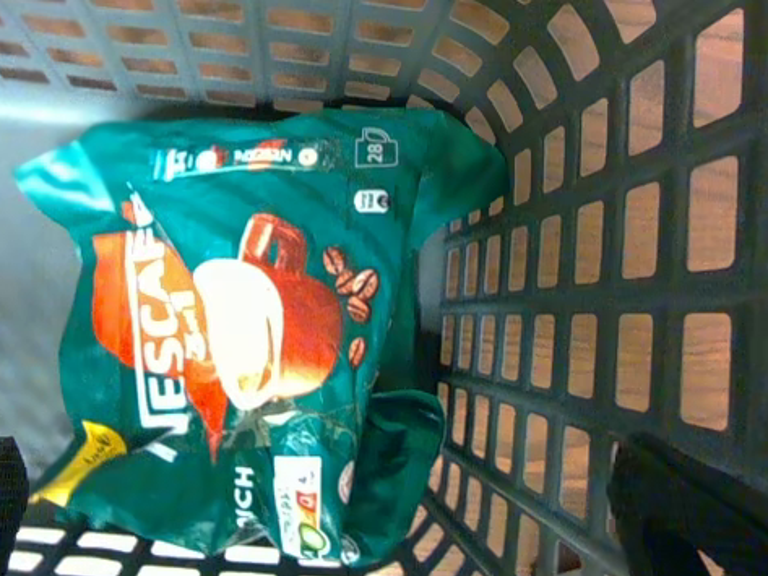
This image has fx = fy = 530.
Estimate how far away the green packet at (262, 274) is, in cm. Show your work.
Actual size ≈ 16.4 cm
Opposite edges: (262, 124), (262, 534)
Size in the image = 534 - 124 = 410 px
Distance from the camera = focal length * actual size / size in the image = 530 * 16.4 / 410 = 21.2 cm
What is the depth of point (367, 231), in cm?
19.8
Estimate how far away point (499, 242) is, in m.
0.23
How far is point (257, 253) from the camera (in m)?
0.20
